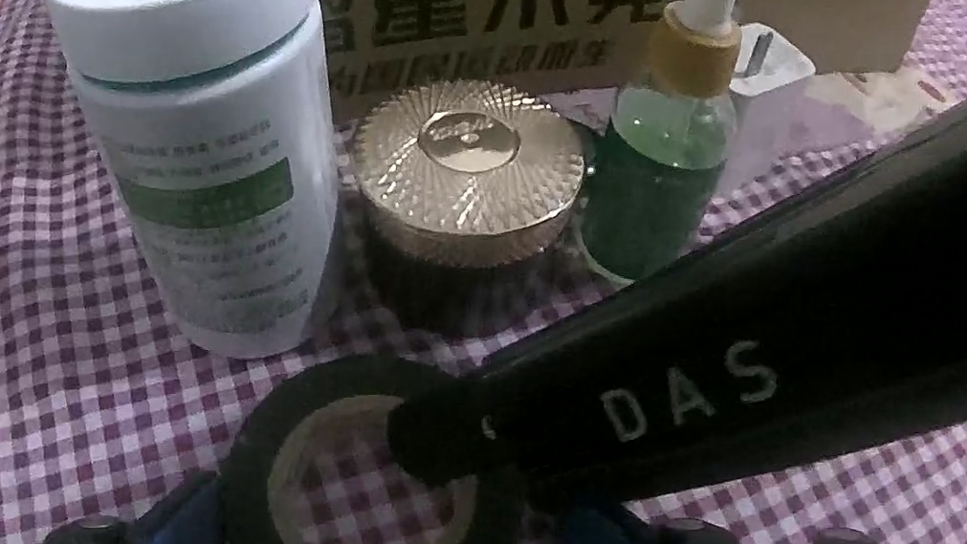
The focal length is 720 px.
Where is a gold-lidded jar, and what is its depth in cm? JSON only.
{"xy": [472, 169], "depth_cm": 16.0}
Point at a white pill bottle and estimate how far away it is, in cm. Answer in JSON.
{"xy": [199, 121], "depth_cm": 11.8}
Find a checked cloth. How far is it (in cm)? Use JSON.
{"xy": [27, 360], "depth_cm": 18.1}
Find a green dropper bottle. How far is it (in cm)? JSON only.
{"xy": [668, 150], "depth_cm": 15.5}
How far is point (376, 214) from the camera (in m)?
0.161
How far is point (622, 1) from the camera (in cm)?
21.3
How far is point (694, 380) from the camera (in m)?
0.080
